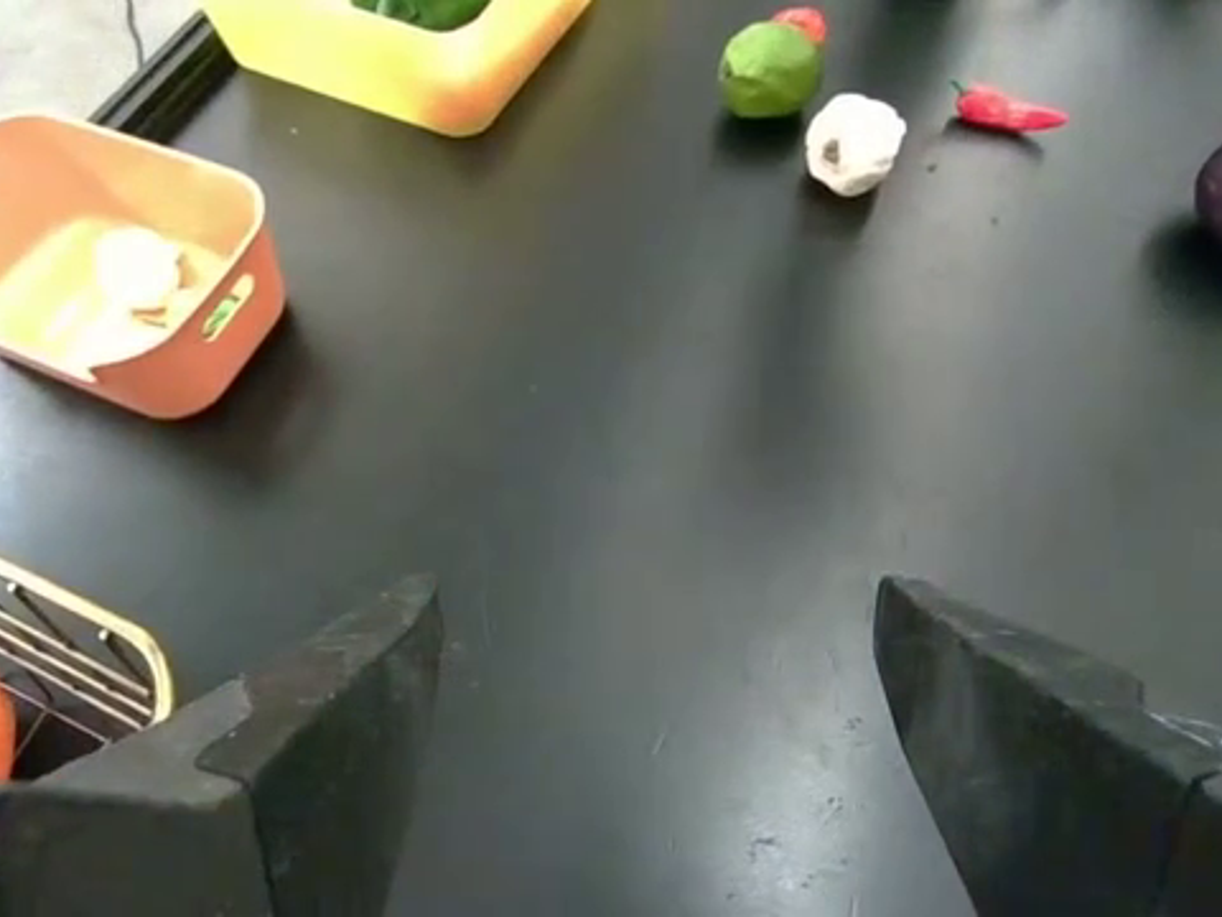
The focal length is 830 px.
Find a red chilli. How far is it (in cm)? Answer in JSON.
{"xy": [991, 110], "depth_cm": 42.2}
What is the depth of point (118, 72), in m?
1.778
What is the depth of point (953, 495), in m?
0.332
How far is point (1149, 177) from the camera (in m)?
0.411
